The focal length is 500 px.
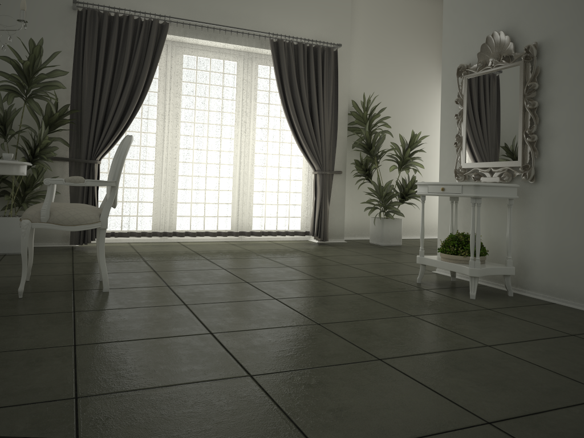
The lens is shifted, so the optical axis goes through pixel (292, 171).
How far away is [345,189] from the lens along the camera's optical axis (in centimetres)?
695

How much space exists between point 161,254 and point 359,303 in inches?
104

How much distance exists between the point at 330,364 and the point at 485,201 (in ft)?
8.22

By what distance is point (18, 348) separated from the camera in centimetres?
215

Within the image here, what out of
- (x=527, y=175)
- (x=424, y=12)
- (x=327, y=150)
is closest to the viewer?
(x=527, y=175)

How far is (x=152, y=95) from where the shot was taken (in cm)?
589

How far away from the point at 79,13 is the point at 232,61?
1.78 meters

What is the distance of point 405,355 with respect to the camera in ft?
7.33

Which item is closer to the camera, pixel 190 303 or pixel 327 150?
pixel 190 303

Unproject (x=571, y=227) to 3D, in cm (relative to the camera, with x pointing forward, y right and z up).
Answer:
(337, 187, -38)

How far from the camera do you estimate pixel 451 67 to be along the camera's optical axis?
452 centimetres

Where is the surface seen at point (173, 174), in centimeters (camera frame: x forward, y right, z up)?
(592, -139, -3)

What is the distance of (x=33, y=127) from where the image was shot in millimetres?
5424

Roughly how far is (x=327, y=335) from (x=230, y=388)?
0.80 metres

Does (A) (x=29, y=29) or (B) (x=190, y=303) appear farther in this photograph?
(A) (x=29, y=29)

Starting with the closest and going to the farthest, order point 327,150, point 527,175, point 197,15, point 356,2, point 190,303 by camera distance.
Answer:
1. point 190,303
2. point 527,175
3. point 197,15
4. point 327,150
5. point 356,2

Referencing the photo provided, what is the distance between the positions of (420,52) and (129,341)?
675cm

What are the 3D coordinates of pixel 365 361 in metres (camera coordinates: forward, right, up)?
(2.14, 0.31, -0.81)

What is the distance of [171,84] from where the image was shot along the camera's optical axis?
234 inches

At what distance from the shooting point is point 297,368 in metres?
2.03

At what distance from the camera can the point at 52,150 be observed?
496 cm

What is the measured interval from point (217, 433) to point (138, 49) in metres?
4.90

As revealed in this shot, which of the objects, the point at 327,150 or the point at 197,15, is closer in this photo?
the point at 197,15
